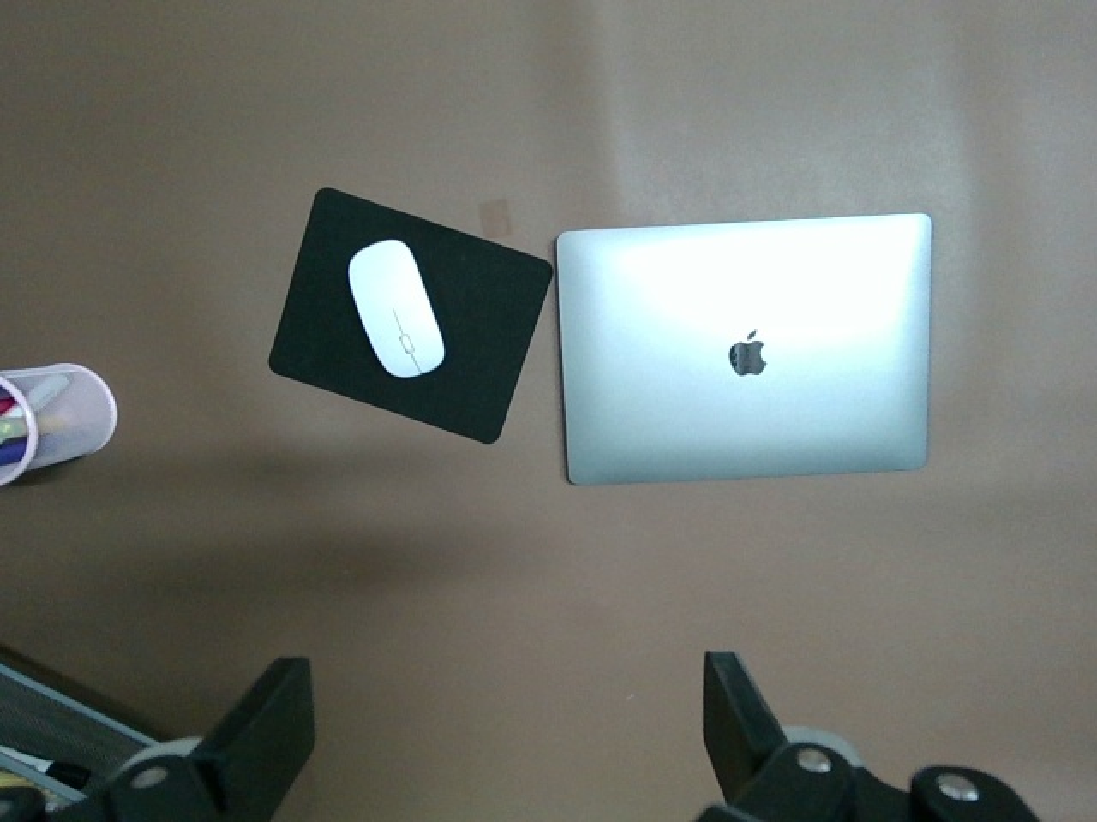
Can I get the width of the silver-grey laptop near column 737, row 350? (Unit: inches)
8.2
